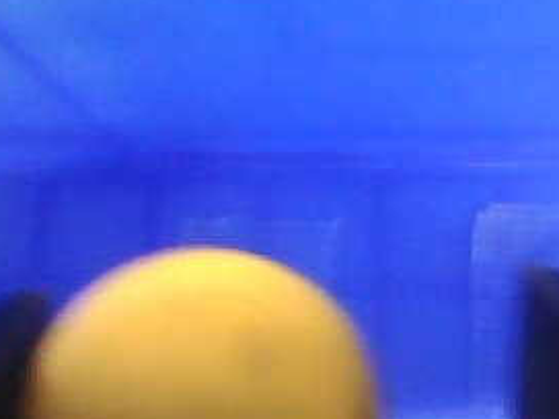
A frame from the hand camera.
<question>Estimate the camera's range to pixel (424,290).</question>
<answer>16.5 centimeters</answer>
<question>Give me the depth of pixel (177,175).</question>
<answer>17.8 centimeters</answer>
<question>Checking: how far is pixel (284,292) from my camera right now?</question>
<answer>10.3 centimeters</answer>
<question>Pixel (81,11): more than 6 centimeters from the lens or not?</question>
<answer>yes</answer>
